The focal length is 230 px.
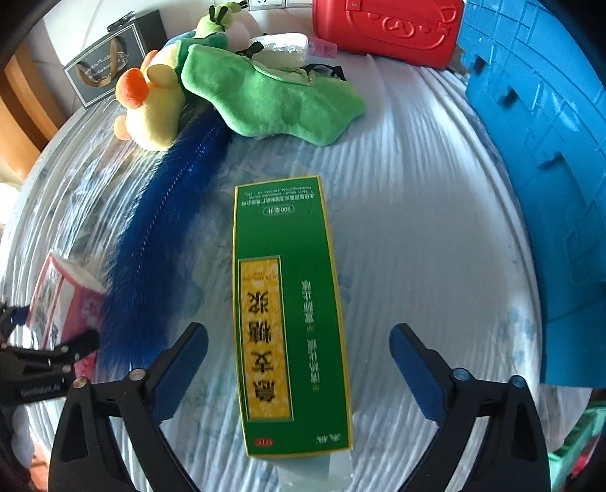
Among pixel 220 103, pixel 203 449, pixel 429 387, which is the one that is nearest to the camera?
pixel 429 387

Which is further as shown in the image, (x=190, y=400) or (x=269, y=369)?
(x=190, y=400)

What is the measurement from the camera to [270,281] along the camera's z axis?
0.116 m

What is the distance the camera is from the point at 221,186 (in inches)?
7.92

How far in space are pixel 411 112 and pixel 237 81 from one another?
8.93 inches

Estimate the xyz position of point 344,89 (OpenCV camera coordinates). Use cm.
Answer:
(5.6, -20.4, 22.7)

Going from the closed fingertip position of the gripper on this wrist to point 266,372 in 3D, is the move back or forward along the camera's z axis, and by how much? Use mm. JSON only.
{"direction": "back", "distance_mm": 29}

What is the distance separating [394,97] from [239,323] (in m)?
0.350

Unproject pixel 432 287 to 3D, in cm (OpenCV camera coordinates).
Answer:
(10.8, 2.4, 16.5)

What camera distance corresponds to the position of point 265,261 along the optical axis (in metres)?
0.120

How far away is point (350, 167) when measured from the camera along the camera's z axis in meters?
0.207

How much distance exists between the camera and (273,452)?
0.276 ft

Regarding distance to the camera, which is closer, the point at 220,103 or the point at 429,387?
the point at 429,387

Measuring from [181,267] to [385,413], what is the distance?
19.1 cm

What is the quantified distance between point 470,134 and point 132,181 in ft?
1.456

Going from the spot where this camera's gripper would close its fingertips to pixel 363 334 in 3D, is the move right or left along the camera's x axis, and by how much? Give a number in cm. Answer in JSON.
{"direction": "right", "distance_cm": 4.5}

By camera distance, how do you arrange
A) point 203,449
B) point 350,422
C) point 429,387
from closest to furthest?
point 429,387 → point 350,422 → point 203,449

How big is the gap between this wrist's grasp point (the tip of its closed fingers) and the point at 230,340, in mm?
60

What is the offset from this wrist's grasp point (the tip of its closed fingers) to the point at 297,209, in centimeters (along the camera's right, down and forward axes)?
(-0.2, -6.4, 0.1)

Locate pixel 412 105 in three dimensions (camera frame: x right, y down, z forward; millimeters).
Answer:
(164, -219, 254)

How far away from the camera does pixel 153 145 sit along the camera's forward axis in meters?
0.212

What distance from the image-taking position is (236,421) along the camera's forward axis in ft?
0.435

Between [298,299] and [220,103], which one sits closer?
[298,299]

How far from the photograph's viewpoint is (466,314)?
0.155 m

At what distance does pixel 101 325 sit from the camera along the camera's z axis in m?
0.134

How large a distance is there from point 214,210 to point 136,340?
126 mm

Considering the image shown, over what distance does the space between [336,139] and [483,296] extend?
211 mm
